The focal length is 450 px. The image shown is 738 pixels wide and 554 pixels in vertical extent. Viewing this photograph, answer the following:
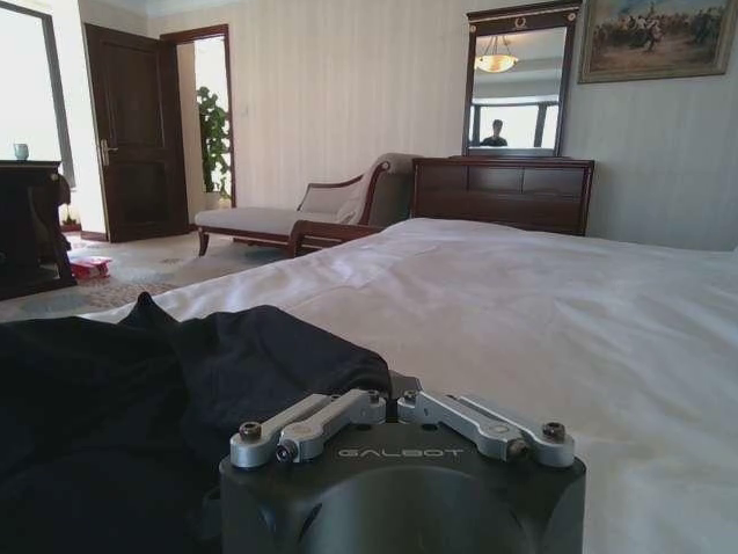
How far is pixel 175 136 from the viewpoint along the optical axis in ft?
15.897

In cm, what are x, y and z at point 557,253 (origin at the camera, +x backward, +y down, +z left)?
(-109.0, -5.7, -45.1)

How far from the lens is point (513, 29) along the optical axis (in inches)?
123.20

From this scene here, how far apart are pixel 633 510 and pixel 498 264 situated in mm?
696

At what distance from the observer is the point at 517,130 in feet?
10.768

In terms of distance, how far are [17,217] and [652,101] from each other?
4.066 m

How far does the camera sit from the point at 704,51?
9.019 feet

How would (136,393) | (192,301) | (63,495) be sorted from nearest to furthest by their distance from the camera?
(63,495)
(136,393)
(192,301)

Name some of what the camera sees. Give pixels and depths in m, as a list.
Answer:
- T-shirt (172, 381): 0.370 m

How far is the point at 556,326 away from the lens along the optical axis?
0.618 metres

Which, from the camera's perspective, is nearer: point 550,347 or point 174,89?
point 550,347

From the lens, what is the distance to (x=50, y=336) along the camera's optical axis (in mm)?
352

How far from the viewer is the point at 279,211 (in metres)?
4.011

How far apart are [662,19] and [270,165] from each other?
10.510ft

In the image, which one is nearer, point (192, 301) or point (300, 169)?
point (192, 301)

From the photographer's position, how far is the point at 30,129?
4.057 meters

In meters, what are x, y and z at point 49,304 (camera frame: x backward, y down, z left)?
(-2.577, 0.157, 1.847)

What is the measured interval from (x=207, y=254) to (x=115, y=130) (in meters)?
1.567
